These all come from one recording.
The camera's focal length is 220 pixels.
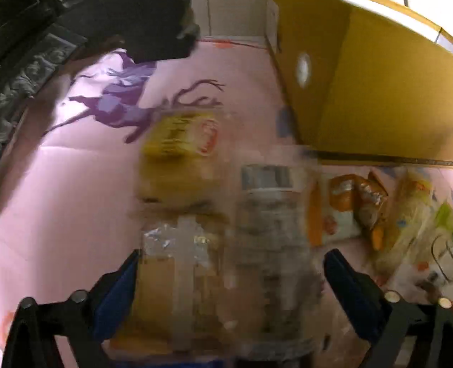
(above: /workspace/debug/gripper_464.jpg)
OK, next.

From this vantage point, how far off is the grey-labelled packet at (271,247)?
The camera is 12.1 centimeters from the grey-labelled packet at (271,247).
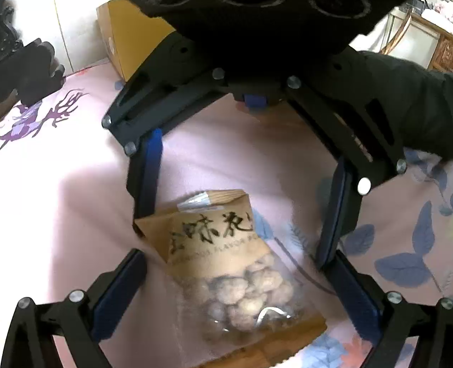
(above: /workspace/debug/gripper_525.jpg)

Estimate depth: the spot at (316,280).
Depth: 11.4 centimeters.
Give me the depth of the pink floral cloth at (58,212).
It's about 13.4 centimeters away.
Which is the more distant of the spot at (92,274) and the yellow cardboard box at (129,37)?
The more distant is the yellow cardboard box at (129,37).
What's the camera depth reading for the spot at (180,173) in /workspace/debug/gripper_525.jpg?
15.6 centimeters or so.
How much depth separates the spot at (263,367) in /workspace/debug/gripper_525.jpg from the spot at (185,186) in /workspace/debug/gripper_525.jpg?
7.1 centimeters behind.
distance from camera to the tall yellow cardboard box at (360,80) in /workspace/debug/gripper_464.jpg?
I'd say 9.0 centimeters.
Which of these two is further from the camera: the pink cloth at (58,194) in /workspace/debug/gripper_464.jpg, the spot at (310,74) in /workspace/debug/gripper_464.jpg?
I think the pink cloth at (58,194) in /workspace/debug/gripper_464.jpg.
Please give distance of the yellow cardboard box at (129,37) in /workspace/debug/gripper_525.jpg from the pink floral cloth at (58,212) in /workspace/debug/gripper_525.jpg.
Close to 18.5 centimeters.
